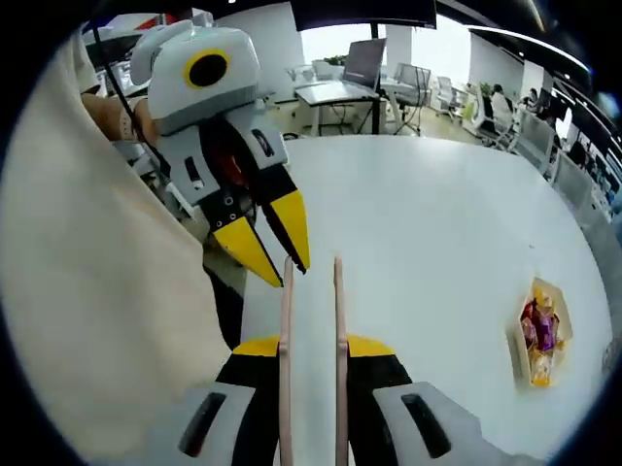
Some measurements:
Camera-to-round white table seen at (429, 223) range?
33.0 cm
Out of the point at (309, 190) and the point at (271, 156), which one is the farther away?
the point at (309, 190)
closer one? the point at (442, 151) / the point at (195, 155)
the point at (195, 155)
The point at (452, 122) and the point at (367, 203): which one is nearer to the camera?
the point at (367, 203)
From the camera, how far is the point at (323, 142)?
55.8 cm
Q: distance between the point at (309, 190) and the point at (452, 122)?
415.9 cm
